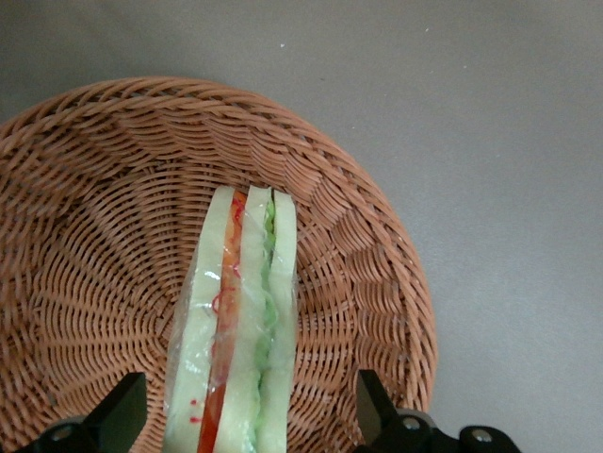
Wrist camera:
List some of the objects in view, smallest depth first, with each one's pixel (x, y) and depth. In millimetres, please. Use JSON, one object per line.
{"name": "wrapped sandwich", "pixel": [233, 342], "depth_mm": 145}
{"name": "brown wicker basket", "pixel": [106, 189], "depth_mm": 224}

